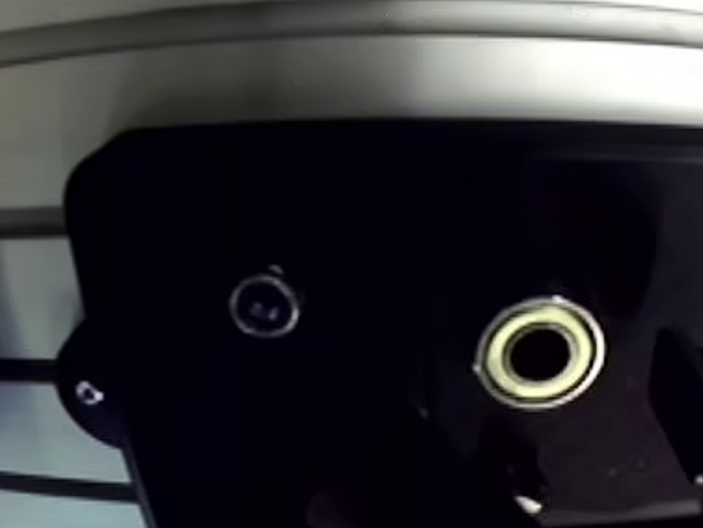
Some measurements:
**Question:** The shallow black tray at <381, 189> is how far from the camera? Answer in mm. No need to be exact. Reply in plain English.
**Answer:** The image puts the shallow black tray at <381, 189> at a depth of 170 mm.

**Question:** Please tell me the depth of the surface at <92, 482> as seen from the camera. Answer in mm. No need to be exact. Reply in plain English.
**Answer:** The estimated depth of the surface at <92, 482> from the camera is 233 mm.

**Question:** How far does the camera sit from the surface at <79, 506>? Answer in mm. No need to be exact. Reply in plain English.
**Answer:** Along the camera's viewing axis, the surface at <79, 506> is 237 mm out.

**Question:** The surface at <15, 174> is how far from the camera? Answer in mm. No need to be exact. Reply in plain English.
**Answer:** The surface at <15, 174> appears at a camera distance of 185 mm.

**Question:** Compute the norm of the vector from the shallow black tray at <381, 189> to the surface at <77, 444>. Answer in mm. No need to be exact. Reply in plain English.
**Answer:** From the shallow black tray at <381, 189> to the surface at <77, 444> it is 138 mm.

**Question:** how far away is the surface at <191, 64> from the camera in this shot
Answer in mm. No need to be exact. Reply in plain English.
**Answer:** The surface at <191, 64> has a depth from the camera of 171 mm.

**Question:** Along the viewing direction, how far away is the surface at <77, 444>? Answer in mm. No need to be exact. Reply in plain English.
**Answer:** The distance from the camera to the surface at <77, 444> is 224 mm.

